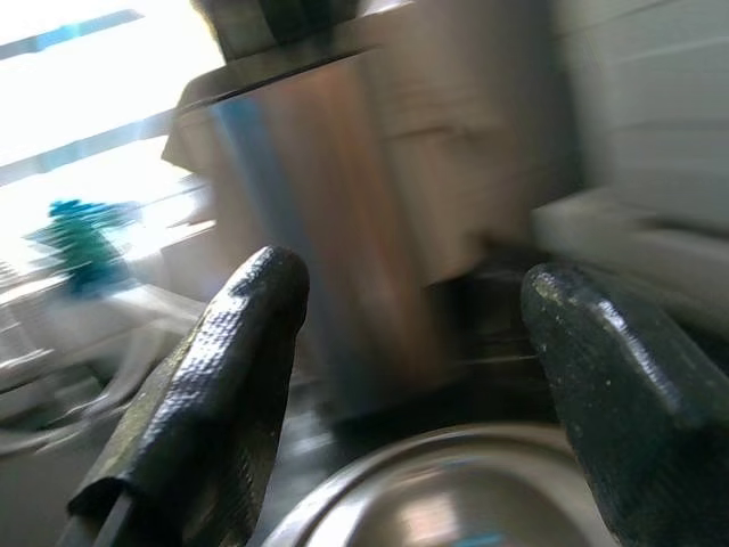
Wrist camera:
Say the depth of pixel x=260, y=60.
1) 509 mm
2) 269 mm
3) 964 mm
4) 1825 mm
2
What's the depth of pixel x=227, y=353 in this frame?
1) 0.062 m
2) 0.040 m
1
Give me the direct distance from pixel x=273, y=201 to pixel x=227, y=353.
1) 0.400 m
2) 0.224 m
2
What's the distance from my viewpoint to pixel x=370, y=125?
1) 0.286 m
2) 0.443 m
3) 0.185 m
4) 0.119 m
1
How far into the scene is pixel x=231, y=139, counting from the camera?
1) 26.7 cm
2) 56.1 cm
1
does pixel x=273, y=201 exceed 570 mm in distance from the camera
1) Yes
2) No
2
